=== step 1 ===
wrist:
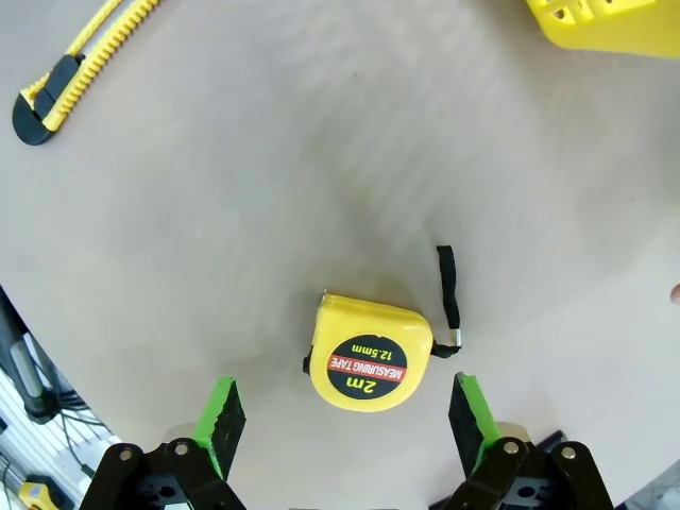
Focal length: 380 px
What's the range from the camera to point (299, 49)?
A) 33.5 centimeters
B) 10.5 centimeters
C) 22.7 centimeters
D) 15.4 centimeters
D) 15.4 centimeters
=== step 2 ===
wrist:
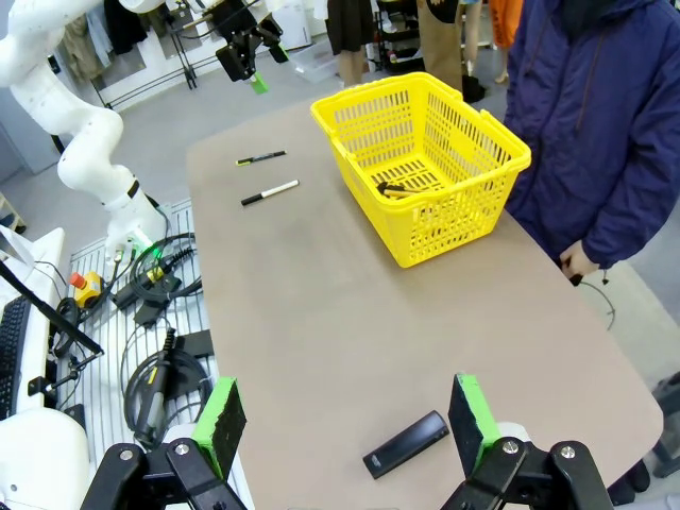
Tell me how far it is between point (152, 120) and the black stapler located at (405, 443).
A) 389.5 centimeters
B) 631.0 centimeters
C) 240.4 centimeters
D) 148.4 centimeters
A) 389.5 centimeters
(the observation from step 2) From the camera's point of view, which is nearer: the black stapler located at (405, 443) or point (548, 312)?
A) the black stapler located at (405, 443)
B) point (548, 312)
A) the black stapler located at (405, 443)
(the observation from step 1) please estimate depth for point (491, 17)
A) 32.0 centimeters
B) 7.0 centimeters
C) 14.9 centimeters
C) 14.9 centimeters
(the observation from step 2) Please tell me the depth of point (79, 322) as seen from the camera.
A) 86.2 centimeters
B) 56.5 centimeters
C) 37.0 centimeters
A) 86.2 centimeters
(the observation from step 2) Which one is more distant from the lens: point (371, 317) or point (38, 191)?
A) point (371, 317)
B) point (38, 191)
B) point (38, 191)
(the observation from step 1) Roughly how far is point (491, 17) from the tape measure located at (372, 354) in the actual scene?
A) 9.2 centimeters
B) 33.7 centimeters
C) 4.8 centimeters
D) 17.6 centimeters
D) 17.6 centimeters
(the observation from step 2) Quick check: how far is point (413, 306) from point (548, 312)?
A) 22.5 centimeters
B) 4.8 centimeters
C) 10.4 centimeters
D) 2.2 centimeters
A) 22.5 centimeters
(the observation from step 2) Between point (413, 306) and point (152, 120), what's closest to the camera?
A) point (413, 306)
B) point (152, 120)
A) point (413, 306)
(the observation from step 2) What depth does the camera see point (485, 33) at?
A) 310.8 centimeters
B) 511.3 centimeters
A) 310.8 centimeters
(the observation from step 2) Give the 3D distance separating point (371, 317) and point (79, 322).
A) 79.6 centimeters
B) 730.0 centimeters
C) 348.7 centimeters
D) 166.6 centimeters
A) 79.6 centimeters
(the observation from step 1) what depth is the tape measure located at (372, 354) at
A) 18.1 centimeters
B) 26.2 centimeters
A) 18.1 centimeters
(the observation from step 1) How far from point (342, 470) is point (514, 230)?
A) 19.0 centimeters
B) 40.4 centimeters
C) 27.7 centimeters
A) 19.0 centimeters
